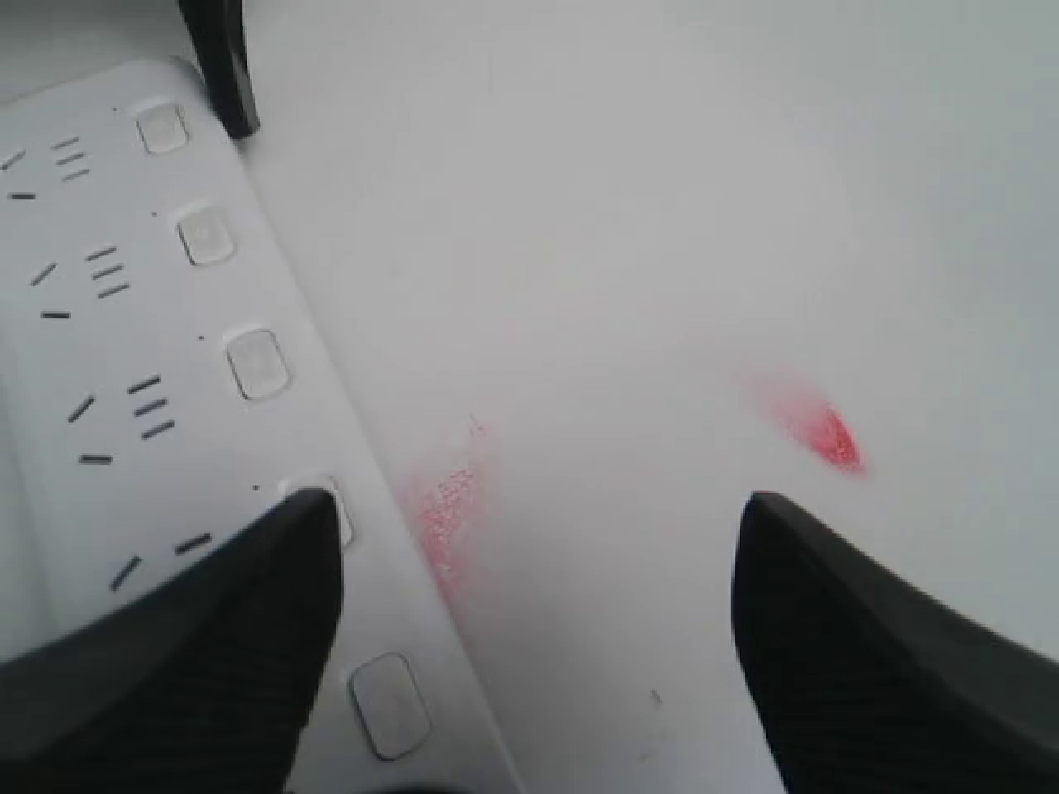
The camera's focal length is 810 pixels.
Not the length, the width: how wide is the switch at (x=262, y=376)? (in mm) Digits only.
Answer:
11
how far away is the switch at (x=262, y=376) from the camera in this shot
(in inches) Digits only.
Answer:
7.7
